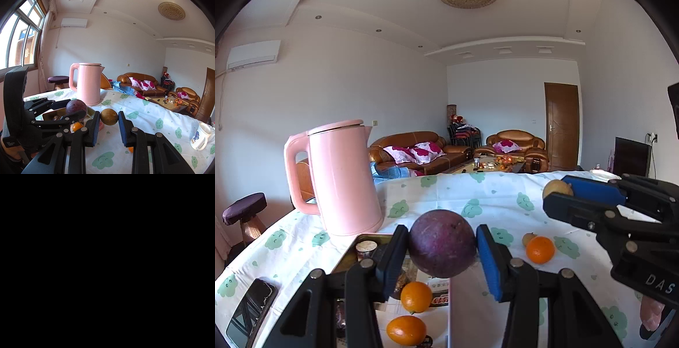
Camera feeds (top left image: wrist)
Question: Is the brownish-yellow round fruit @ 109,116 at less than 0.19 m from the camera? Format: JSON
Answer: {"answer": true}

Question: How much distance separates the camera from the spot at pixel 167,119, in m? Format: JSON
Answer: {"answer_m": 0.32}

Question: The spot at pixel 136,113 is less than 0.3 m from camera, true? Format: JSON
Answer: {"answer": false}

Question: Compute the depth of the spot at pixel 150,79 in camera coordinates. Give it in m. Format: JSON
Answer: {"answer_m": 3.12}

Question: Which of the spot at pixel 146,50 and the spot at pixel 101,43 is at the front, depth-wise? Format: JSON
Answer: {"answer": "spot at pixel 101,43"}

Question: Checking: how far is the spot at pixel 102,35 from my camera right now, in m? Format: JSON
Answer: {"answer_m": 2.21}

